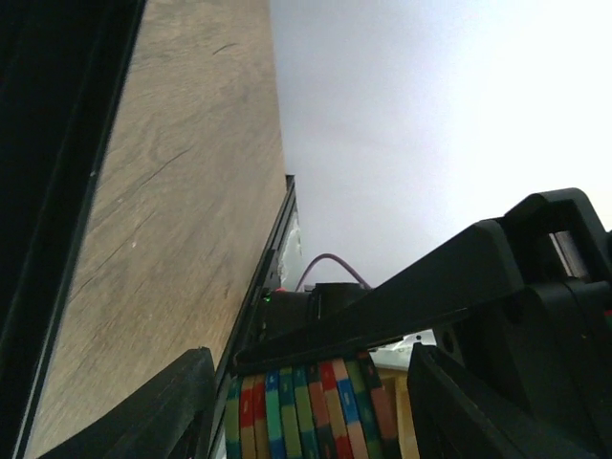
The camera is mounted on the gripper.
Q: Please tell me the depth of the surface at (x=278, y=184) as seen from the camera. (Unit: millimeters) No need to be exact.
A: 586
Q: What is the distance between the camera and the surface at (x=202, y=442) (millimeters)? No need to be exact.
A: 84
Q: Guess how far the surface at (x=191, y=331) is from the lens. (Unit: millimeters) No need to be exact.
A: 294
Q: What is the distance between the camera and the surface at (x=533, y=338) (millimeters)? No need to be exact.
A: 91
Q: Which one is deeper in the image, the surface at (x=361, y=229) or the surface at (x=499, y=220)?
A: surface at (x=361, y=229)
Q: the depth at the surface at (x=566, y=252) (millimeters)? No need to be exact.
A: 97
